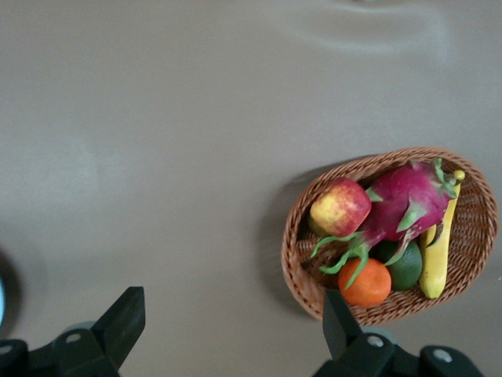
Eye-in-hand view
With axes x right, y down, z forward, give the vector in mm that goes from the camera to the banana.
(253, 67, 421)

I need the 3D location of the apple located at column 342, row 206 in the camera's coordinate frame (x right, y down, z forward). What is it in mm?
(105, 17, 360)

